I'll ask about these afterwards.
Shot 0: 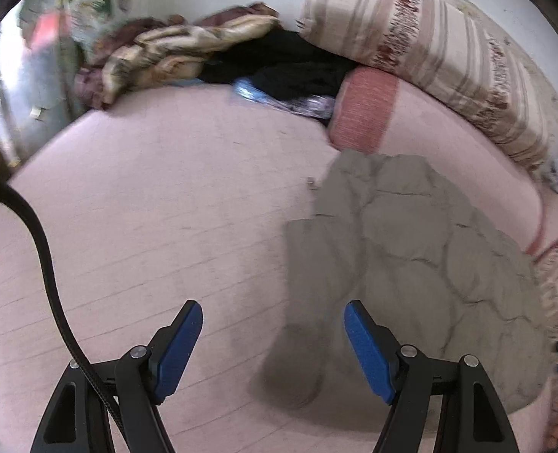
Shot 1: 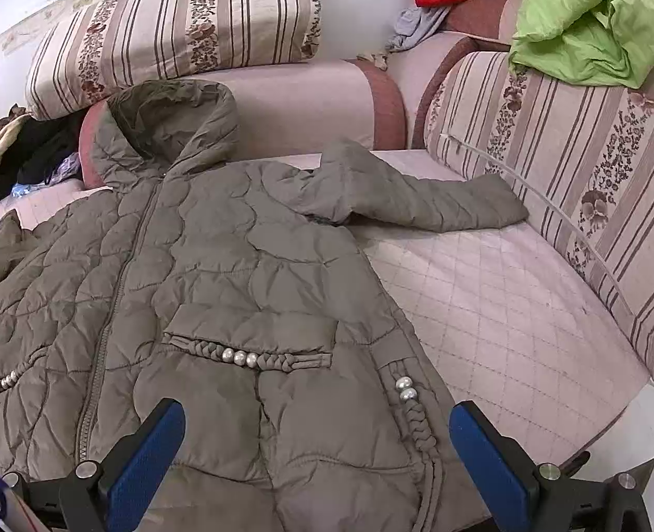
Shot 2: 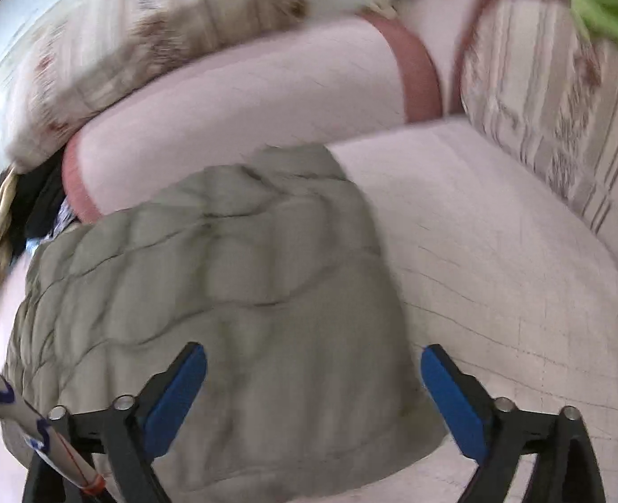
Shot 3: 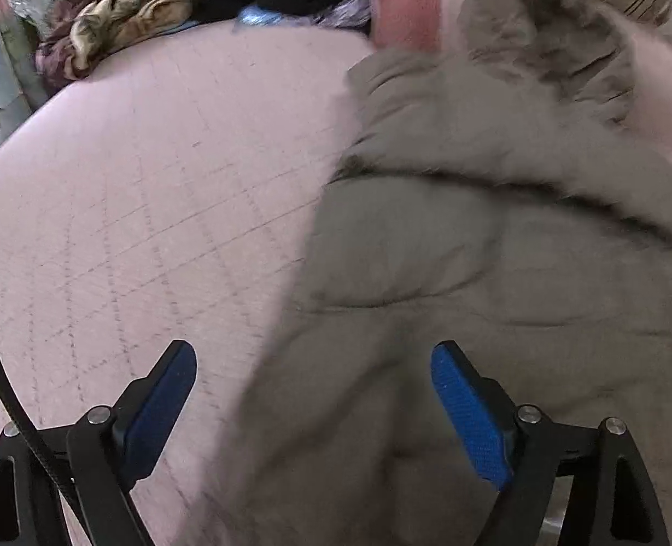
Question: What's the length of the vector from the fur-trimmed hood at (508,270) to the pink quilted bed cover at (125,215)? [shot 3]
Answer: About 25.8 centimeters

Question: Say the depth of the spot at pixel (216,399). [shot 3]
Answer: About 14.7 centimeters

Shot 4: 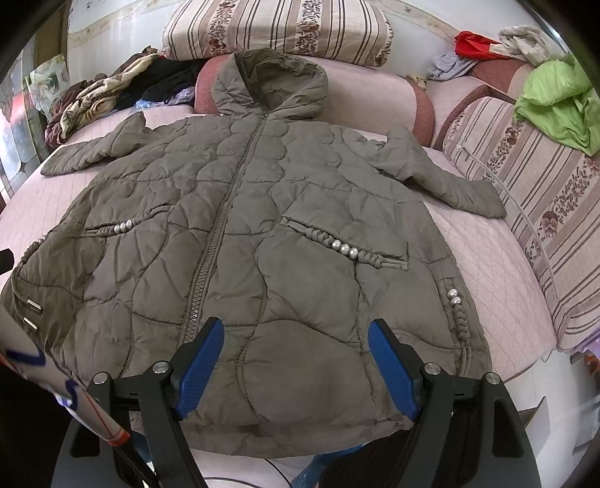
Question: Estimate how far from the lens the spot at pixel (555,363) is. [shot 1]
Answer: About 27.5 centimeters

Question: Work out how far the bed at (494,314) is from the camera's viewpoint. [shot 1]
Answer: About 33.3 centimeters

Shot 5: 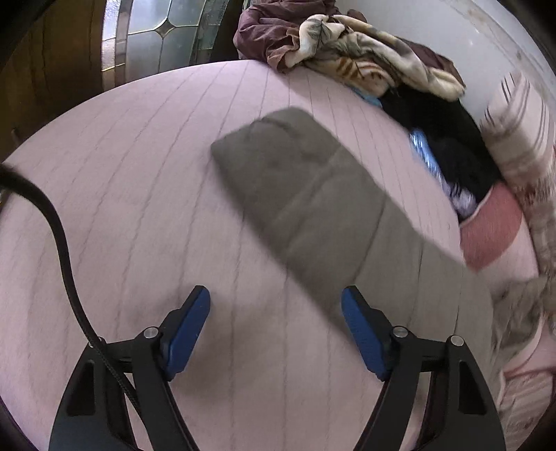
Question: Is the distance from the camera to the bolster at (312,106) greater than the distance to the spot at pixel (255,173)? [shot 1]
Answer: Yes

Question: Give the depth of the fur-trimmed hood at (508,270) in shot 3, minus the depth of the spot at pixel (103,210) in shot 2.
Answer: -23.6 centimeters

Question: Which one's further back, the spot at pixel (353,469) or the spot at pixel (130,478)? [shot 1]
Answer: The spot at pixel (353,469)

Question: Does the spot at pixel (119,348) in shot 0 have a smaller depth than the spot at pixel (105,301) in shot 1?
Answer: Yes

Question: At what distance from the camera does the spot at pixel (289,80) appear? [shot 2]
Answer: About 36.6 centimeters

